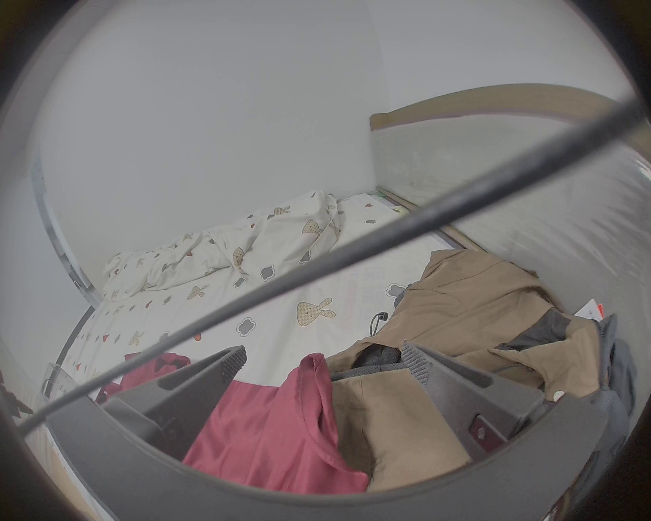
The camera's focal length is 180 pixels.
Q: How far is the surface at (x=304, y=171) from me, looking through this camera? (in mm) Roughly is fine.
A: 851
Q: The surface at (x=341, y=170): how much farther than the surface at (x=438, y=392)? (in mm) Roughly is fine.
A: 824
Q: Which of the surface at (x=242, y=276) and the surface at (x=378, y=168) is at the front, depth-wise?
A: surface at (x=242, y=276)
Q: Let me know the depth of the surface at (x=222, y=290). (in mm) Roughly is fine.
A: 490
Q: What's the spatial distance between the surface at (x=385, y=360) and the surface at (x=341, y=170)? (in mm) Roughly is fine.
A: 921
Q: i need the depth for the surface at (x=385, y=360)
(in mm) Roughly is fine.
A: 188
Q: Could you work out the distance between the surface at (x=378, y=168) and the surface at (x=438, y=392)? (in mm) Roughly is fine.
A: 978
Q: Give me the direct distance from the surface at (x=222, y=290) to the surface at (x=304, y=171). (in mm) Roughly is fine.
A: 694
